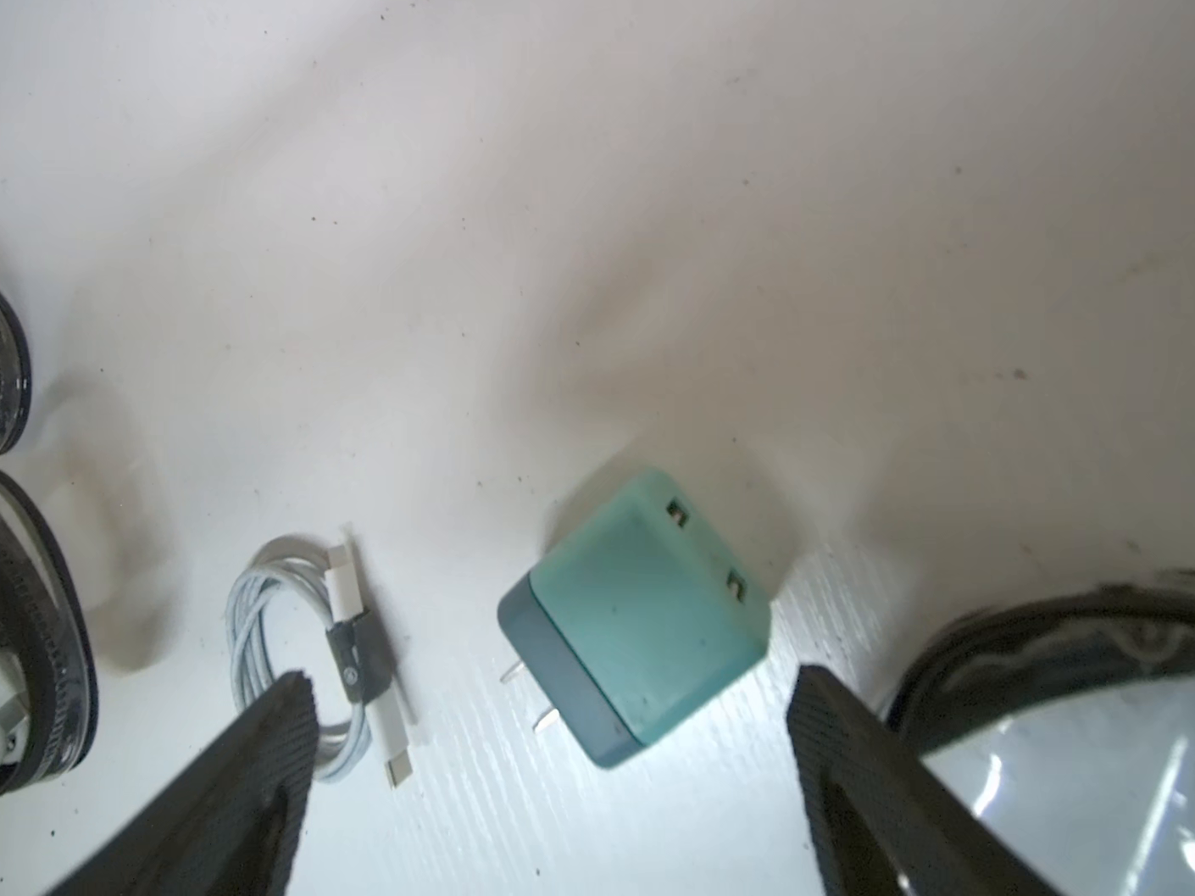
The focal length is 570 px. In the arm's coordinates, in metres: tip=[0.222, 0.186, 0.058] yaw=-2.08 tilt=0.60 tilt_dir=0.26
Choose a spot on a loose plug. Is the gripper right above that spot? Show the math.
Loose plug: pixel (635, 614)
Spot straight below the gripper: (605, 626)
Offset right in the image ≈ 0.006 m
Offset up in the image ≈ 0.003 m
Image right, in the arm's axes = (cos(yaw), sin(yaw)) = (cos(-2.08), sin(-2.08)) = (-0.487, -0.873)
Image up, in the arm's axes = (-sin(yaw), cos(yaw)) = (0.873, -0.487)
Move = offset right × image right + offset up × image up = 0.006 × (-0.487, -0.873) + 0.003 × (0.873, -0.487) = (0.000, -0.007) m
Target = tip + move = (0.222, 0.186) + (0.000, -0.007) = (0.222, 0.179) m
Length of the move = √(0.000² + (-0.007)²) = 0.007 m
Lined up (within 0.02 m)? 0.007 < 0.02, so yes
